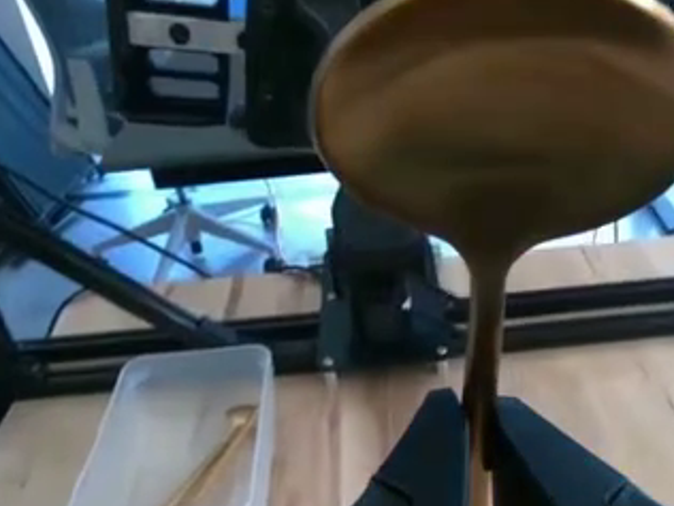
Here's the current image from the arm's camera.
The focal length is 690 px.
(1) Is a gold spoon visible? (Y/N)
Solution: Y
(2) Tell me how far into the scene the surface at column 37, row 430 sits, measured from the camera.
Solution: about 654 millimetres
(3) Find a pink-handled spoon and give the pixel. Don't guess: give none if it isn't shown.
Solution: none
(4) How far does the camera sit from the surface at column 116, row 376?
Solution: about 679 millimetres
